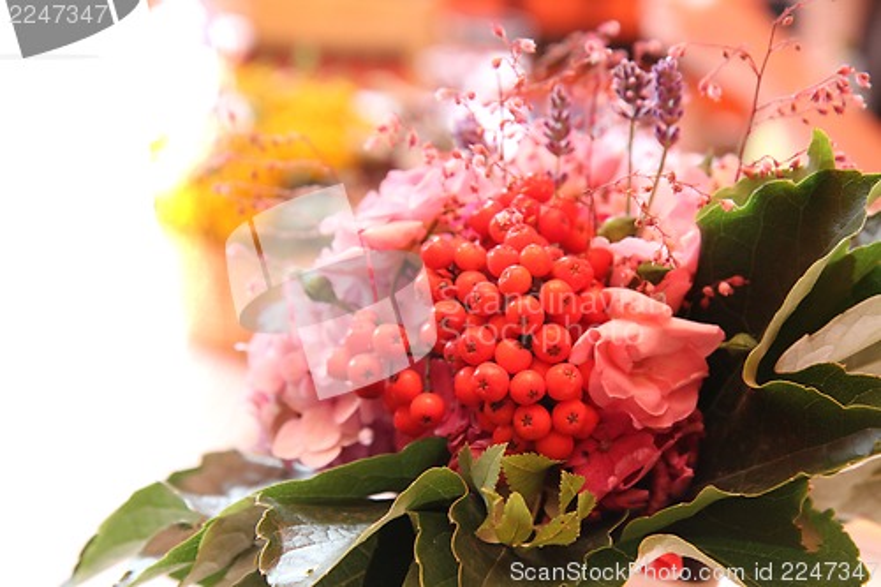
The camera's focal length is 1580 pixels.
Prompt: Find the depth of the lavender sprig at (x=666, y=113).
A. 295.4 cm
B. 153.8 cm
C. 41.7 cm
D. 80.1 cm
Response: C

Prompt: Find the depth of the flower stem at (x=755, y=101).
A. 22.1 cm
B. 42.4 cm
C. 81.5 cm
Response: B

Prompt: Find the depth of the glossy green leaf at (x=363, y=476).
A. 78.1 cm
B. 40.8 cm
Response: B

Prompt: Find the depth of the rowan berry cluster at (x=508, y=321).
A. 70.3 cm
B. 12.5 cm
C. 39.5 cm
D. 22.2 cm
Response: C

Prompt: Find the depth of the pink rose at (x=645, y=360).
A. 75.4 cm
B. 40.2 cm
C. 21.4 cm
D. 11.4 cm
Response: B

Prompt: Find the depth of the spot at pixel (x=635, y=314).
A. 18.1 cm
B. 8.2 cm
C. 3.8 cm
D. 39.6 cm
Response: D

